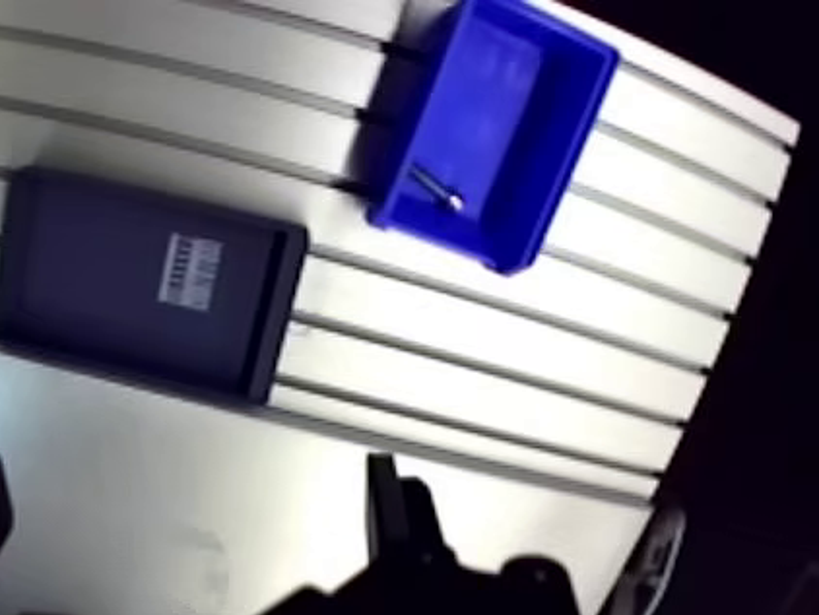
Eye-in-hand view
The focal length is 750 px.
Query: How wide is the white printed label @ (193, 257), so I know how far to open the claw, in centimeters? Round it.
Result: 4 centimeters
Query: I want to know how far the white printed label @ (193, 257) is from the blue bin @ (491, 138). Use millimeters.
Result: 223 millimeters
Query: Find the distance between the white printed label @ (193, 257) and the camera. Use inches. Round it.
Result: 20 inches
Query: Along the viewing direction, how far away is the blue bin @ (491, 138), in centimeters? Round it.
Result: 49 centimeters
